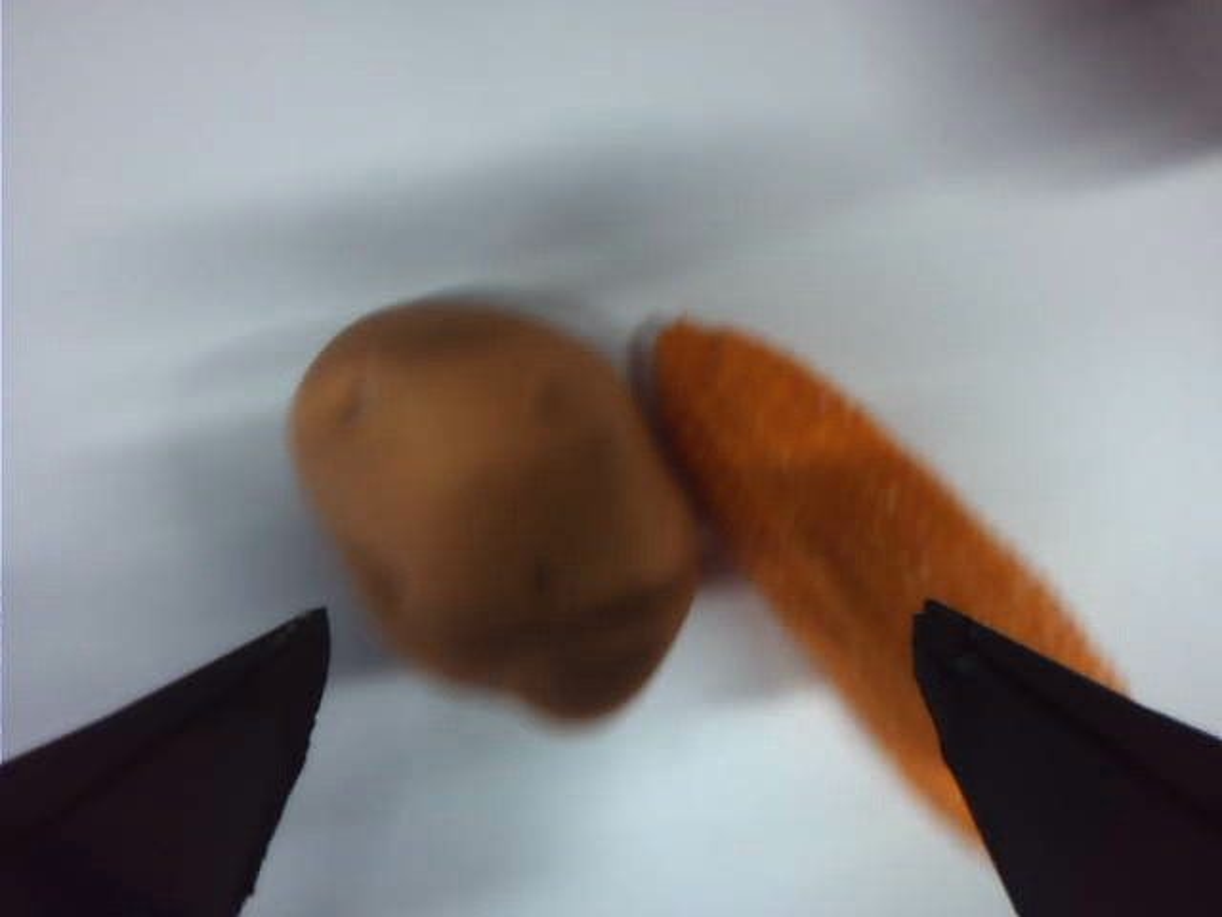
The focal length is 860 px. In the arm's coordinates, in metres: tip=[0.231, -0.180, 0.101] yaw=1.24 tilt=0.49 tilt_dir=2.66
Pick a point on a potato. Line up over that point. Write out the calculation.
Potato: pixel (503, 507)
Spot straight below the gripper: (613, 624)
Error right in the image: about -0.020 m
Error up in the image: about 0.022 m
Image right, in the arm's axes = (cos(yaw), sin(yaw)) = (cos(1.24), sin(1.24)) = (0.325, 0.946)
Image up, in the arm's axes = (-sin(yaw), cos(yaw)) = (-0.946, 0.325)
Move = error right * image right + error up * image up = -0.020 * (0.325, 0.946) + 0.022 * (-0.946, 0.325) = (-0.027, -0.012) m
New position = tip + move = (0.231, -0.180) + (-0.027, -0.012) = (0.204, -0.192) m
Length of the move = sqrt((-0.027)^2 + (-0.012)^2) = 0.030 m
Lined up to begin with (within 0.02 m)? 0.030 >= 0.02, so no
